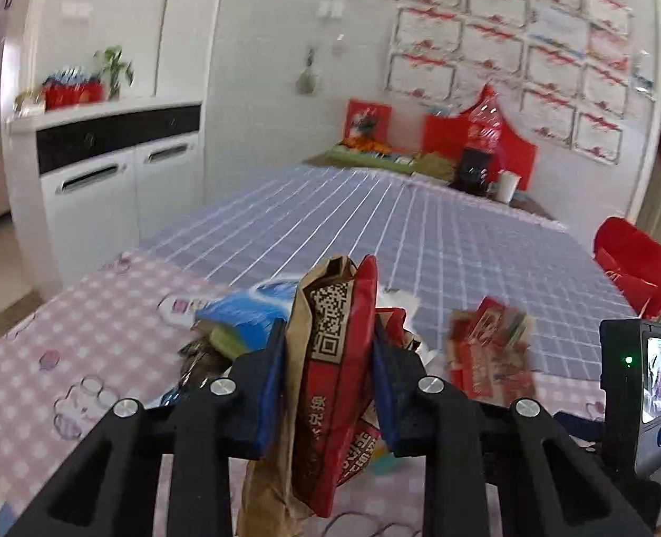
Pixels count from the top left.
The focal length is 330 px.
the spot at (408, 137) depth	119.0 centimeters
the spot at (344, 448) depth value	9.5 centimeters
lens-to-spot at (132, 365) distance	23.0 centimeters
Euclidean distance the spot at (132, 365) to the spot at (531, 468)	28.0 centimeters
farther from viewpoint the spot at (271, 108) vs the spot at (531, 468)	The spot at (271, 108)
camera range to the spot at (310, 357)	10.5 centimeters
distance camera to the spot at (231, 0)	106.0 centimeters
